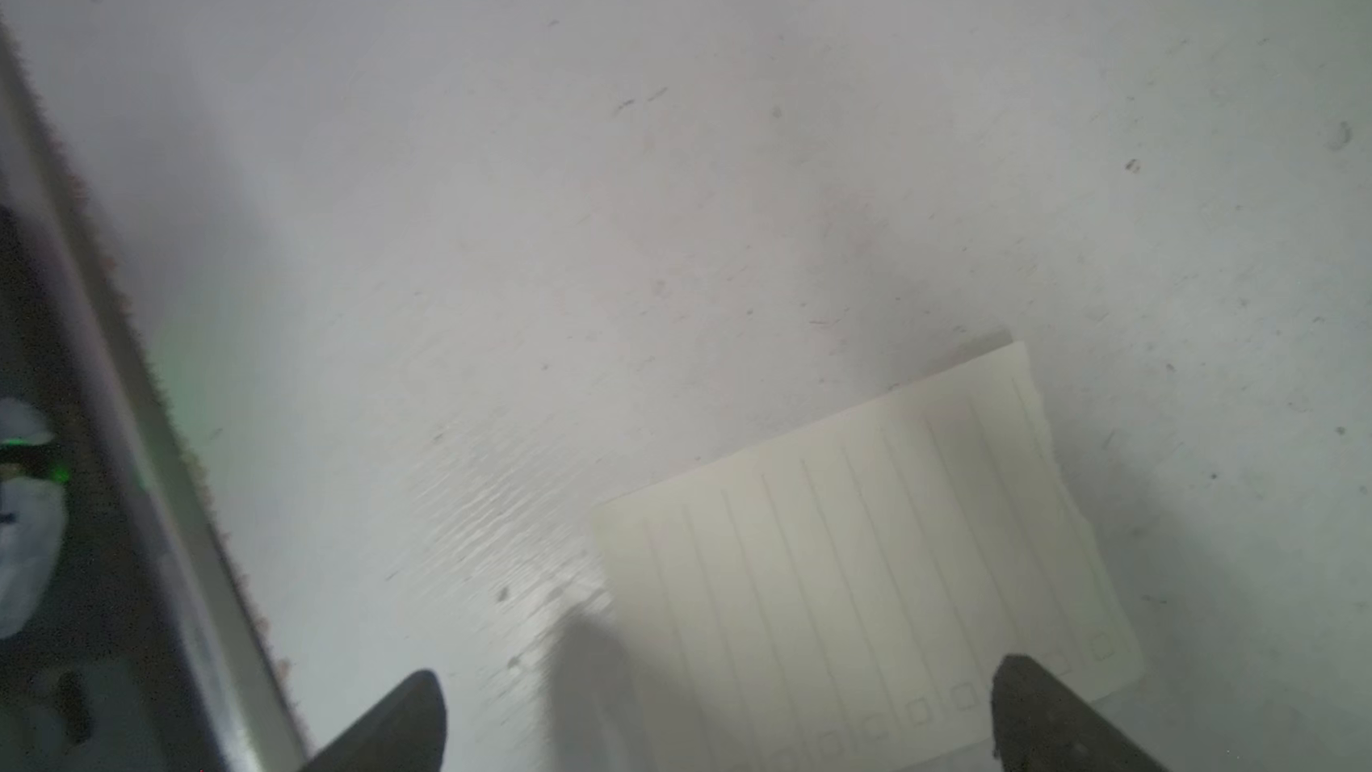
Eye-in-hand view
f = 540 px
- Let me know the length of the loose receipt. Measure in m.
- around 0.101 meters
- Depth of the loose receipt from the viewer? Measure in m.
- around 0.124 meters
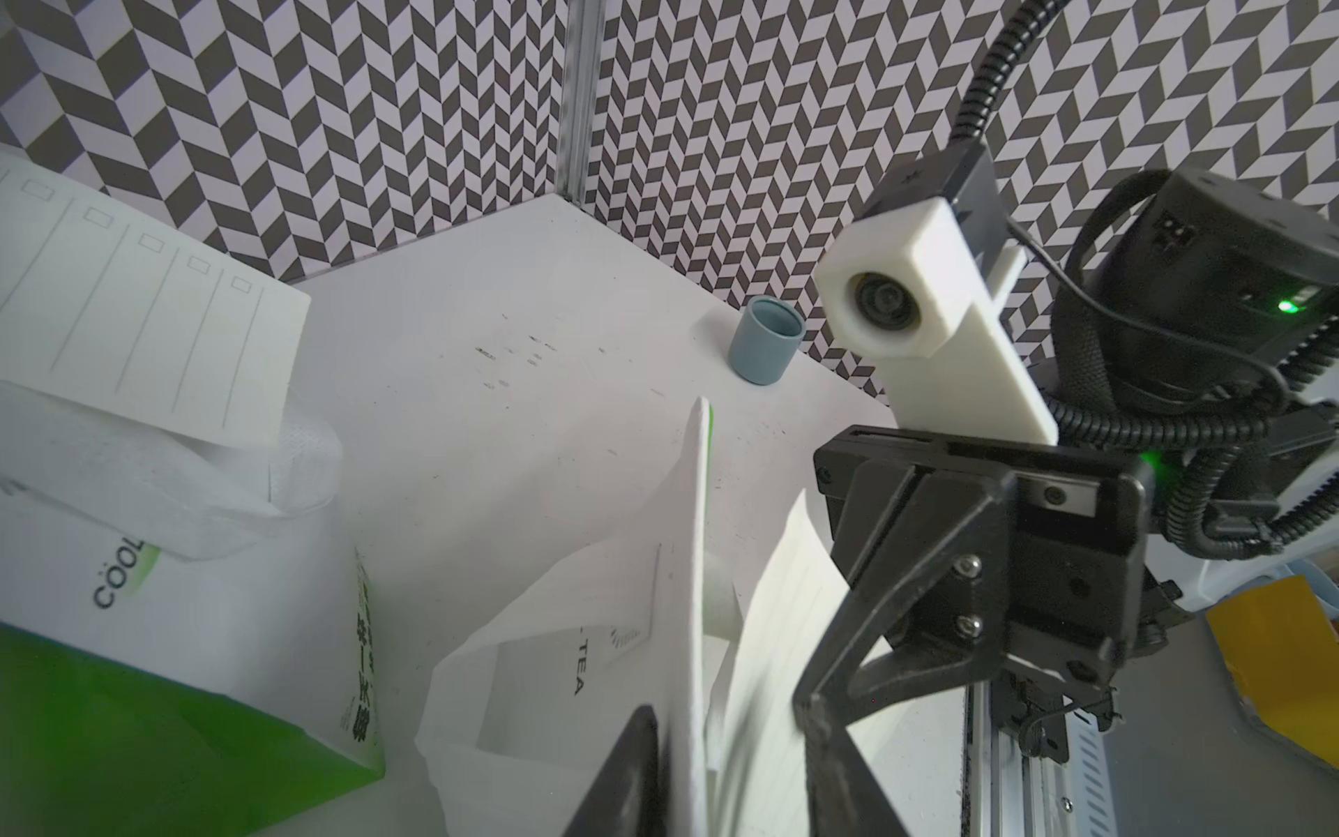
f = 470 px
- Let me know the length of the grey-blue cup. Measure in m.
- around 0.103 meters
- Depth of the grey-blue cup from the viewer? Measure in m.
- around 0.536 meters
